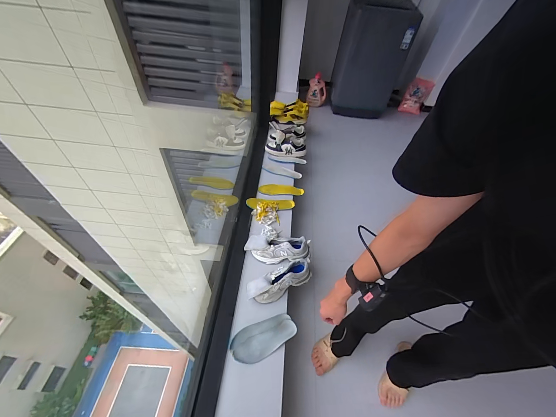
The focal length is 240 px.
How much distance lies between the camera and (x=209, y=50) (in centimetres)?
206.2

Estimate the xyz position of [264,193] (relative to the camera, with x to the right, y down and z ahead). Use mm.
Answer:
(-82, -86, 1405)

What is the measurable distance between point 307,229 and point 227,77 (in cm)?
162.8

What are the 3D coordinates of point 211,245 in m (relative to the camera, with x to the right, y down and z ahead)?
(-0.319, 0.178, 1.152)

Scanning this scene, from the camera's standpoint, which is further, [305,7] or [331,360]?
[305,7]

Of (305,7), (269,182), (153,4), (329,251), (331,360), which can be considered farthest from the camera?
(305,7)

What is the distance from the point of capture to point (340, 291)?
1.938ft

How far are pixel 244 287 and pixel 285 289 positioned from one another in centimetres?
18.2

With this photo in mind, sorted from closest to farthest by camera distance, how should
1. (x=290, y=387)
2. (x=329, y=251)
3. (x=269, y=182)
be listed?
(x=290, y=387) → (x=269, y=182) → (x=329, y=251)

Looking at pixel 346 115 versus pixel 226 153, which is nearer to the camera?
pixel 226 153

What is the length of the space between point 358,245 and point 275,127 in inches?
39.31

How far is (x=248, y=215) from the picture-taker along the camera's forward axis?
130.0 centimetres

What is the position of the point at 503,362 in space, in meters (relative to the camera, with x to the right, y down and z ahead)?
(0.543, 0.370, 0.576)

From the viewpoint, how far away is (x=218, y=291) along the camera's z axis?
3.505 ft

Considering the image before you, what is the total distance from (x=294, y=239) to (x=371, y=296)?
63.0 centimetres

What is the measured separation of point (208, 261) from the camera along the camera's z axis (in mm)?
1131

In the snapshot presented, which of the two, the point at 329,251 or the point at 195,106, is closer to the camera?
the point at 329,251

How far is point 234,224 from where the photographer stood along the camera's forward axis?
1221 millimetres

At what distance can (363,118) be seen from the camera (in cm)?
235.2

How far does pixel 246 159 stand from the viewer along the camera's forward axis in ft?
5.330

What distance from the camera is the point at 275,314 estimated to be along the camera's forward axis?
0.997 metres

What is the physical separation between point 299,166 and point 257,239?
66.4 centimetres

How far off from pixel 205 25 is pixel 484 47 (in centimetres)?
226.1
